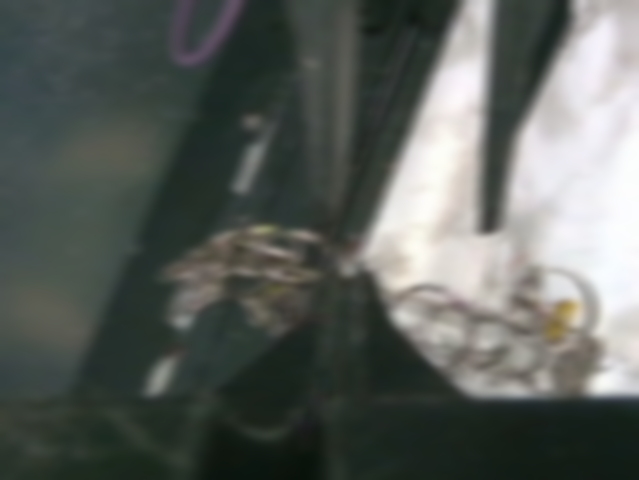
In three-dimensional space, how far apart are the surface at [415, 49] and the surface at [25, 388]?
about 13.8 inches

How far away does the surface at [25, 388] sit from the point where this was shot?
about 17.9 inches

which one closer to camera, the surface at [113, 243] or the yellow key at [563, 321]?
the yellow key at [563, 321]

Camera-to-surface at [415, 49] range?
about 16.6 inches

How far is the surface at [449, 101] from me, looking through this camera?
about 15.8 inches

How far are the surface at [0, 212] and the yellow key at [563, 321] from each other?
about 16.0 inches

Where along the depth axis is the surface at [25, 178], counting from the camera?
about 19.5 inches

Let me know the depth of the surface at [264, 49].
about 17.8 inches

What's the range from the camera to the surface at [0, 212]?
about 19.5 inches

